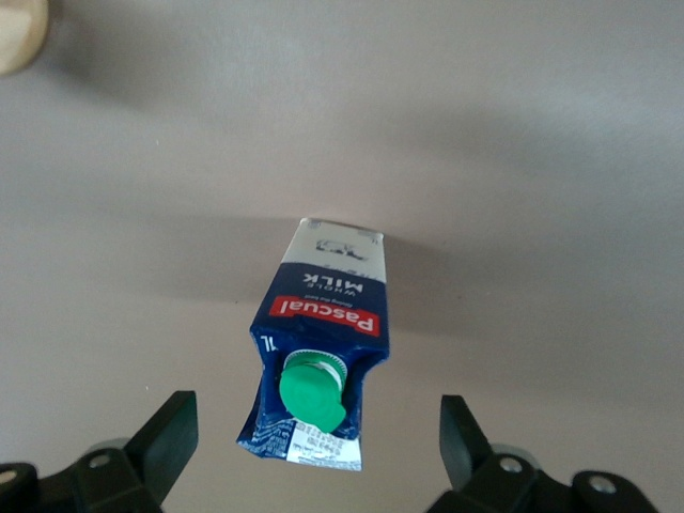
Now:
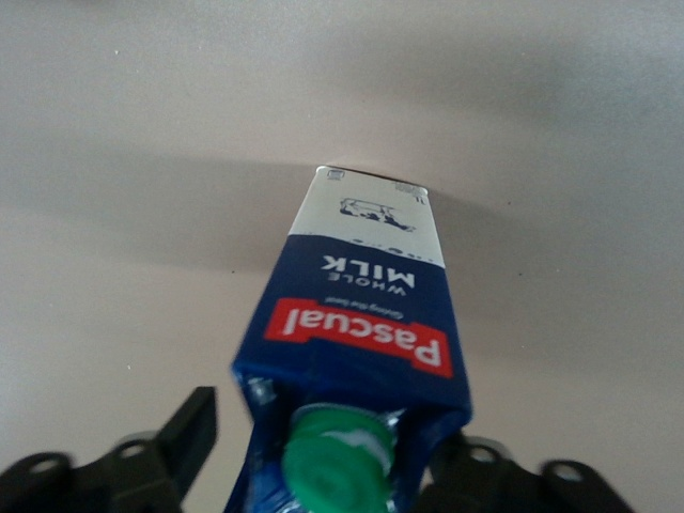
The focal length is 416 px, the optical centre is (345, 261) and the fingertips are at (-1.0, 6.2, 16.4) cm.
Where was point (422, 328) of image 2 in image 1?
[363, 312]
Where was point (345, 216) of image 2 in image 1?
[319, 251]
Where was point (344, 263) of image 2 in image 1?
[317, 278]
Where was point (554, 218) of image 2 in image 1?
[479, 252]
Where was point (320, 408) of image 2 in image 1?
[301, 352]
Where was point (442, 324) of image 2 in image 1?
[377, 311]
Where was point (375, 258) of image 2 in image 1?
[338, 275]
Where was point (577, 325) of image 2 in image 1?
[507, 338]
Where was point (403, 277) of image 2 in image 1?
[355, 286]
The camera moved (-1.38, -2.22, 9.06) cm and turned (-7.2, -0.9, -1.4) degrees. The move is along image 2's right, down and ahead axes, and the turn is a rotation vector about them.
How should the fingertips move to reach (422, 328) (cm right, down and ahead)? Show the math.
Same point in image 1: (363, 312)
Lens distortion: small
Corrected for the turn = (363, 312) rotated by (7.2, 0.9, 1.4) degrees = (369, 260)
Disparity in y = 260 − 328 = -68 px
Pixels from centre = 260 − 261 = -1 px
Depth = (focal length × move down − pixels from centre × move ahead) ÷ disparity = (416 × (-2.22) − (-1) × 9.06) ÷ (-68) = (-923.52 − (-9.06)) ÷ (-68) = -914.46 ÷ (-68) = 13.4 cm
Right of the camera = (x − centre x) × depth ÷ focal length = (422 − 345) × 13.4 ÷ 416 = 2.5 cm
Down from the camera = (y − centre y) × depth ÷ focal length = (328 − 261) × 13.4 ÷ 416 = 2.2 cm
From the fingertips = (right, down, depth) − fingertips = (2.5, 2.2, 13.4) − (-1.0, 6.2, 16.4) = (3.5, -4.0, -3.0) cm
Between the fingers? no
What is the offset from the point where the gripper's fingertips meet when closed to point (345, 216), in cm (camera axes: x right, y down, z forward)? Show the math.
Same point in image 1: (319, 251)
Lens distortion: small
Corrected for the turn = (319, 251) rotated by (7.2, 0.9, 1.4) degrees = (326, 198)
Disparity in x = 326 − 345 = -19 px
Pixels from centre = 326 − 345 = -19 px
Depth = (focal length × move right − pixels from centre × move ahead) ÷ disparity = (416 × (-1.38) − (-19) × 9.06) ÷ (-19) = (-574.08 − (-172.14)) ÷ (-19) = -401.94 ÷ (-19) = 21.2 cm
Right of the camera = (x − centre x) × depth ÷ focal length = (345 − 345) × 21.2 ÷ 416 = 0.0 cm
Down from the camera = (y − centre y) × depth ÷ focal length = (216 − 261) × 21.2 ÷ 416 = -2.3 cm
From the fingertips = (right, down, depth) − fingertips = (0.0, -2.3, 21.2) − (-1.0, 6.2, 16.4) = (1.0, -8.5, 4.8) cm
Between the fingers? no
